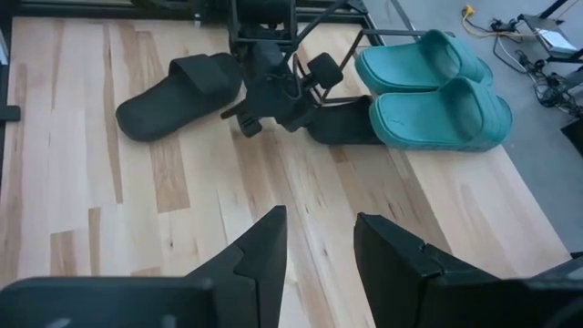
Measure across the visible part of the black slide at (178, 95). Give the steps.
Real size ≈ 9.0 cm
Endpoints: (168, 74), (191, 120)
Apparent size = √((191 - 168)² + (120 - 74)²) = 51 px
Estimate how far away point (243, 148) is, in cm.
52.2
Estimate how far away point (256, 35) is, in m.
0.363
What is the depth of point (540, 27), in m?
2.600
